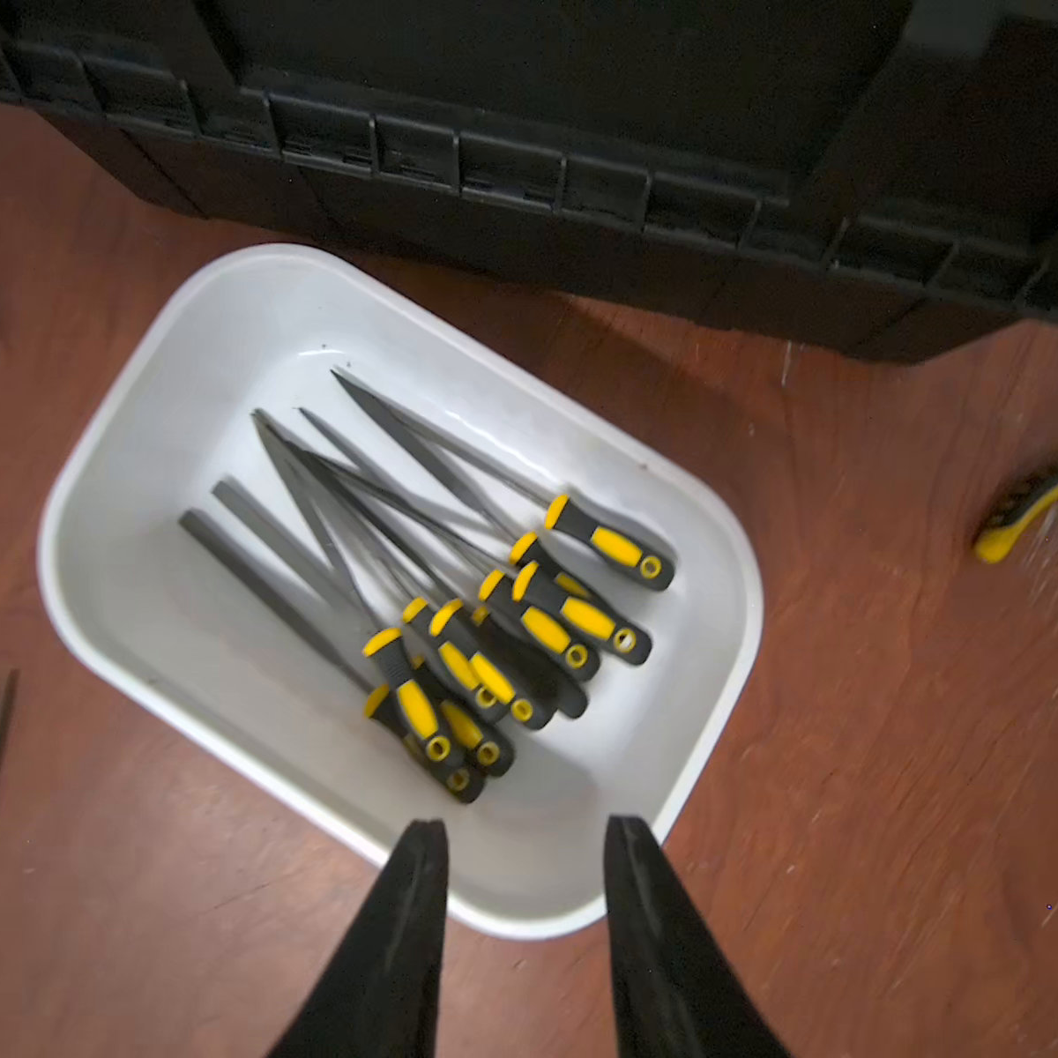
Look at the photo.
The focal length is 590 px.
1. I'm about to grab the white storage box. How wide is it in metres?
0.167
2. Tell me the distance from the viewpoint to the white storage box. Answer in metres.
0.252
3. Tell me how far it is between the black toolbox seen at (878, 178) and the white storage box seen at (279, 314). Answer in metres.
0.221
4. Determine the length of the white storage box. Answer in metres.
0.252
